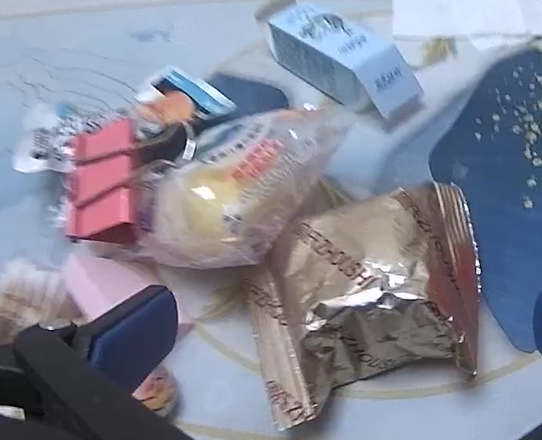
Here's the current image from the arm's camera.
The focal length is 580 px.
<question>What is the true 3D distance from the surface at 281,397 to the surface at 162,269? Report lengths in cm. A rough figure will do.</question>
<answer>9 cm.</answer>
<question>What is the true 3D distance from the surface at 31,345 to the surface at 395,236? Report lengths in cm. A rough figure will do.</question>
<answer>15 cm.</answer>
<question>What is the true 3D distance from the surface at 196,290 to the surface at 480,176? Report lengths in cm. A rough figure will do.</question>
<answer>14 cm.</answer>
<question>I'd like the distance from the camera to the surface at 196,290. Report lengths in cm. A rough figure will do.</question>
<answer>26 cm.</answer>
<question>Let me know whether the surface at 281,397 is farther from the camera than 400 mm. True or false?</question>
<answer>False.</answer>
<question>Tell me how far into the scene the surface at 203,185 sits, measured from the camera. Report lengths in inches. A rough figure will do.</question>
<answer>9 in.</answer>
